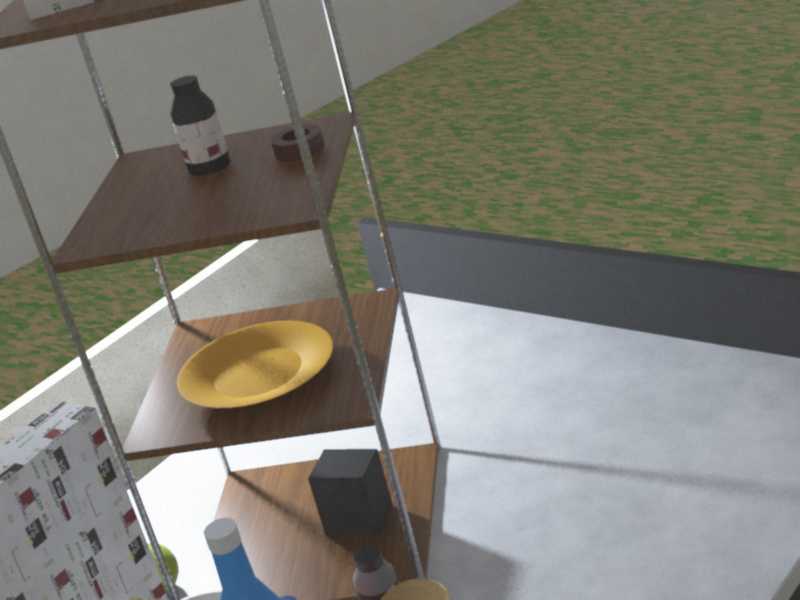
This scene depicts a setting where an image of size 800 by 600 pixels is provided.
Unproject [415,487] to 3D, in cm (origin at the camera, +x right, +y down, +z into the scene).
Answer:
(1.9, 23.2, 170.3)

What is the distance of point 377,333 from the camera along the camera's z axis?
1.58m

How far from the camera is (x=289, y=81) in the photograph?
1.25m

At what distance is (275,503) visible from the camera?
173.9 cm

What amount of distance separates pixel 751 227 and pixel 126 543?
2693 mm

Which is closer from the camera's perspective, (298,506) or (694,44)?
(298,506)

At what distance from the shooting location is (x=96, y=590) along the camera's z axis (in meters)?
1.47

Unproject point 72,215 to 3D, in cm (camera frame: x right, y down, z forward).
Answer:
(-114.8, -29.6, 483.1)

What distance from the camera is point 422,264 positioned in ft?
6.99

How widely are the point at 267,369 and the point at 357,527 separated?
22.9cm

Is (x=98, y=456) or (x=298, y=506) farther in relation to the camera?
(x=298, y=506)

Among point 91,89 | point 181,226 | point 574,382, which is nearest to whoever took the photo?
point 181,226

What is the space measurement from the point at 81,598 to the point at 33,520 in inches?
4.63

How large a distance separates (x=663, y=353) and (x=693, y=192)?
7.624ft

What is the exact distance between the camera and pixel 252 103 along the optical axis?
5269mm

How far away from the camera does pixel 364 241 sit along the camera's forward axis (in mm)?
2187

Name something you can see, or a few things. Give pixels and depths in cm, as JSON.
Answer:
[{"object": "plate", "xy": [254, 364], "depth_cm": 157.5}]

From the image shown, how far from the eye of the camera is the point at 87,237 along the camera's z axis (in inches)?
55.54
